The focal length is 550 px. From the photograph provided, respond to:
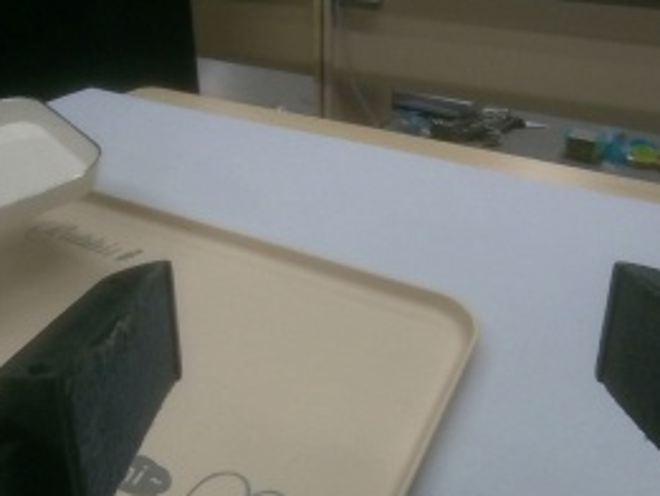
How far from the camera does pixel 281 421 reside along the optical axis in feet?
0.907

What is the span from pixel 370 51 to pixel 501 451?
5.807ft

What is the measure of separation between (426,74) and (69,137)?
1.589m

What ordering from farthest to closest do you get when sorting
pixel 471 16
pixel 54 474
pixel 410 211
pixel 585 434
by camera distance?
pixel 471 16, pixel 410 211, pixel 585 434, pixel 54 474

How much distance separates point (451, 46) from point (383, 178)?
54.84 inches

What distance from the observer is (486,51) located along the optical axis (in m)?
1.699

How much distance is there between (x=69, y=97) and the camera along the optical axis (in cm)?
69.7

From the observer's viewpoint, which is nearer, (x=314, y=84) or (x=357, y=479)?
(x=357, y=479)

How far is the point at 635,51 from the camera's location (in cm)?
152.1

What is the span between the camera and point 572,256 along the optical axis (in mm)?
405

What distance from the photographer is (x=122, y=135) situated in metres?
0.593

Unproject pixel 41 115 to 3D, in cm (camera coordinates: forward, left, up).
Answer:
(42.3, 22.1, 10.2)

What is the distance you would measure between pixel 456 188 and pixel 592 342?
206mm

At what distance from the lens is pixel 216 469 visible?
252mm

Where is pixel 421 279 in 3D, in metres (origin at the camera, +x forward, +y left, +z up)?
(0.380, -0.063, -0.022)

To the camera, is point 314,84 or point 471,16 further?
point 314,84

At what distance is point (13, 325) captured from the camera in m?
0.338

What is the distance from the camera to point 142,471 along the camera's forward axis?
0.825ft

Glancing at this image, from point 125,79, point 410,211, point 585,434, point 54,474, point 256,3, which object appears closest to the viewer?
point 54,474

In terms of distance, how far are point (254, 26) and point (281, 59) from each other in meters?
0.151

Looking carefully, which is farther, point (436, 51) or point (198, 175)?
point (436, 51)

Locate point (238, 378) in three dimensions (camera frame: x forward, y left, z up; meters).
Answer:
(0.301, 0.049, -0.071)

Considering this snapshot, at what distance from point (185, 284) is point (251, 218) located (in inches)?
3.84
